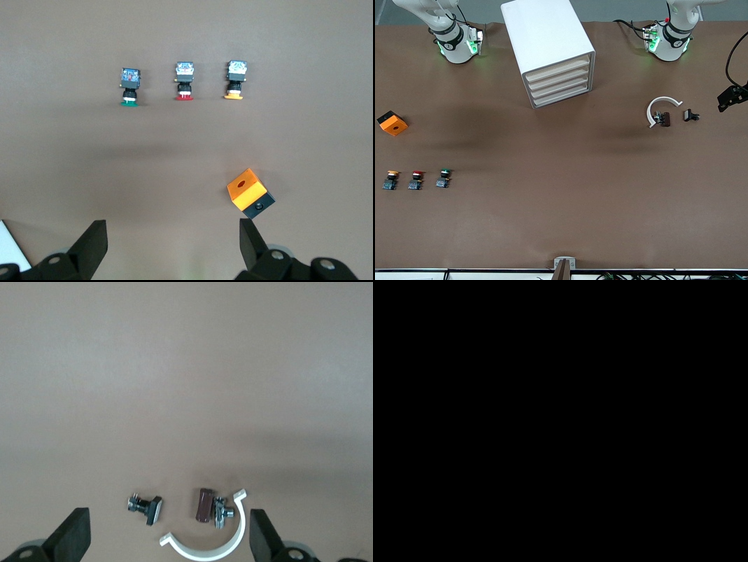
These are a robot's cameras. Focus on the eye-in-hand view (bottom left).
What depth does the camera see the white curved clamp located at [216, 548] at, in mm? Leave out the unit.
556
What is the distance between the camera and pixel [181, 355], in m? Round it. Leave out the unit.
0.52
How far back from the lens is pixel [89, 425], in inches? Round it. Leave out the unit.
21
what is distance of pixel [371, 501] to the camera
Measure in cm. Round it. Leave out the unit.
54
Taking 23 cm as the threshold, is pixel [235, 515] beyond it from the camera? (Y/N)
Y
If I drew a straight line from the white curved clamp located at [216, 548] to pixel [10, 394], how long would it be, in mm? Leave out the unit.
521
